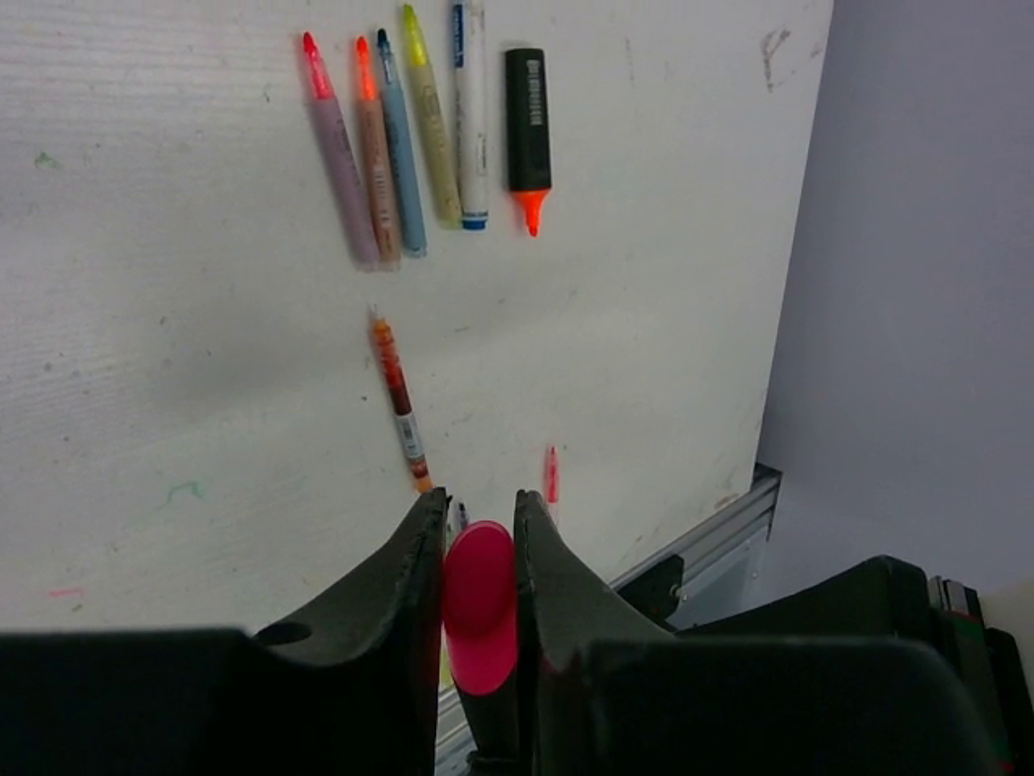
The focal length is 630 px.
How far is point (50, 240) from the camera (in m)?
0.231
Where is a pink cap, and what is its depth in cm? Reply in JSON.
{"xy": [479, 597], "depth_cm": 13.1}
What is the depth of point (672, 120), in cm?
44.1
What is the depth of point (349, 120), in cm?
29.0
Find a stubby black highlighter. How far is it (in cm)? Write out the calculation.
Position in the image: (525, 63)
Endpoints: (523, 48), (532, 234)
Span in the image = sqrt((532 - 523)^2 + (234 - 48)^2) = 186 px
Actual span ≈ 9.8 cm
Depth = focal length * actual span / span in the image = 630 * 9.8 / 186 = 33.2 cm
